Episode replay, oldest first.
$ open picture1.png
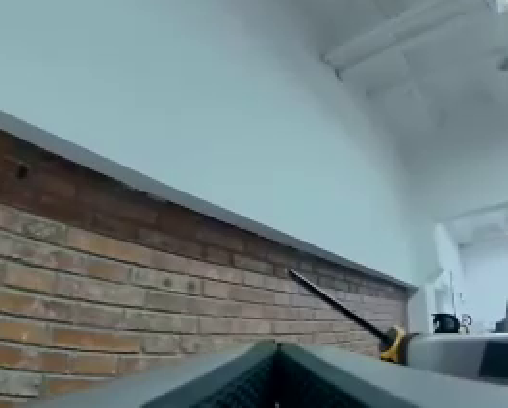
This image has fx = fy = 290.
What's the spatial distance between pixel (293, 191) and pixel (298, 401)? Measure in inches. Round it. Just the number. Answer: 46
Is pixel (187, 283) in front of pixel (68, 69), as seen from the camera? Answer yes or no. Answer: no
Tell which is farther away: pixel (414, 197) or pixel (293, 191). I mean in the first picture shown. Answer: pixel (414, 197)
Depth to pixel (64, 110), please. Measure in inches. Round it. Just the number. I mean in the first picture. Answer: 23
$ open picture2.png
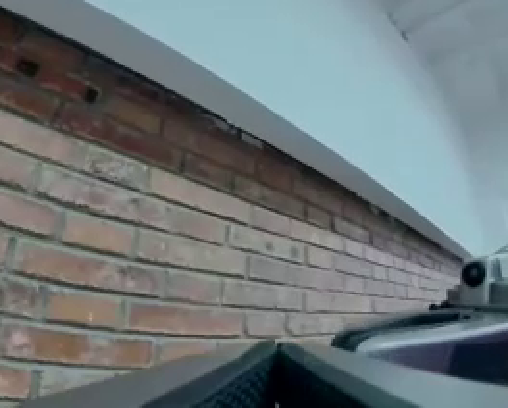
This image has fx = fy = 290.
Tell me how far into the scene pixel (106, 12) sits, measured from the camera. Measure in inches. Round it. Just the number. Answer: 15
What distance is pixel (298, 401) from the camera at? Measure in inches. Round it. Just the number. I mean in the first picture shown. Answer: 4
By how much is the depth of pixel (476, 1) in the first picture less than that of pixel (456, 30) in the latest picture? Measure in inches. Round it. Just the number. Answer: 20
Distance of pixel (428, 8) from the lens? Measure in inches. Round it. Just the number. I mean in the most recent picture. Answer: 62
